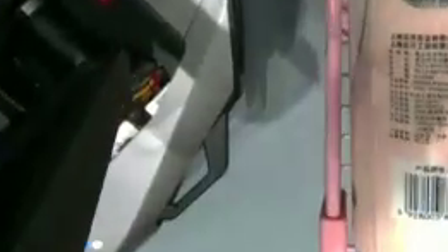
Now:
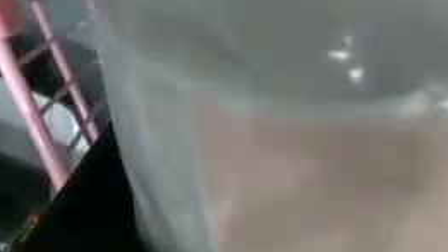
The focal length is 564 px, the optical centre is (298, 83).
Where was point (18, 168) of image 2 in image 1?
[164, 29]
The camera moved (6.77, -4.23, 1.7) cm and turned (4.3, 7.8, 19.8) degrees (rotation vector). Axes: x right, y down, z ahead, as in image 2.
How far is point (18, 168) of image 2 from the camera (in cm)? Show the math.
In image 1: (164, 29)
Lens distortion: small
With the camera's turn undone = (164, 29) rotated by (-4.3, -7.8, -19.8) degrees = (78, 133)
Disparity in x = 78 - 18 = 60 px
Pixels from centre = 78 - 298 = -220 px
Depth = (focal length · move right - pixels from centre · move ahead) / disparity = (564 · 6.77 - (-220) · 1.7) / 60 = (3818.28 - (-374)) / 60 = 4192.28 / 60 = 69.9 cm
